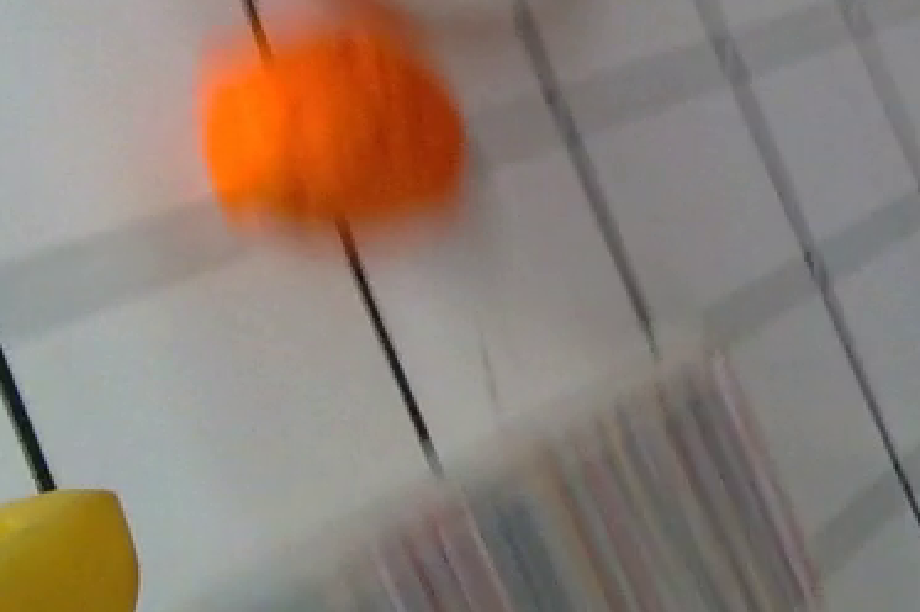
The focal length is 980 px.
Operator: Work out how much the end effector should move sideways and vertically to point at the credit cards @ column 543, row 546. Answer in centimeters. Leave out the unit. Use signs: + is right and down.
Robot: -0.8, 12.8
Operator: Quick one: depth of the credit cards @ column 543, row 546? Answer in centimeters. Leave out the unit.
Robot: 25.4
